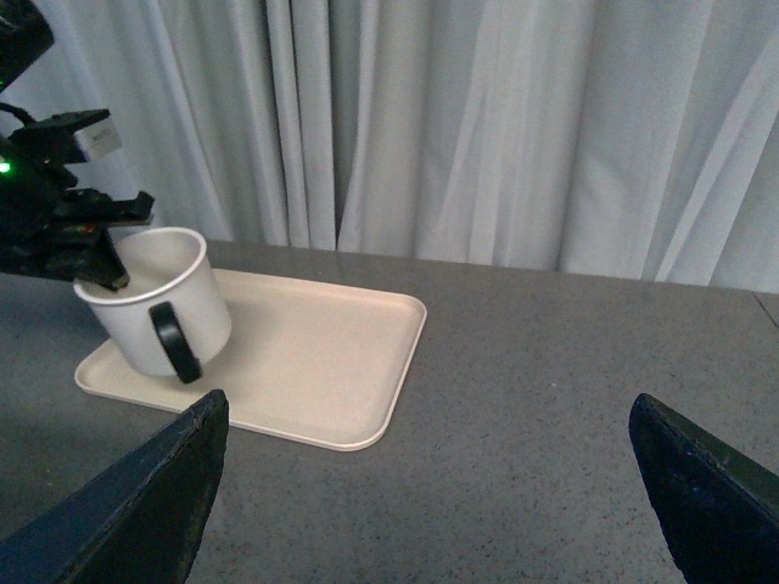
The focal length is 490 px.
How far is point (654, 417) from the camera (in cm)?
9.2
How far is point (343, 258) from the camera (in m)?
0.675
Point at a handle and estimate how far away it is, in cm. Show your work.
Position in the image: (168, 331)
Opposite edges: (156, 304), (193, 380)
Apparent size = √((193 - 156)² + (380 - 304)²) = 85 px
True size ≈ 6.4 cm
Distance = focal length × true size / apparent size = 490 × 6.4 / 85 = 36.9 cm
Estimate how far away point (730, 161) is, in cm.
48.8
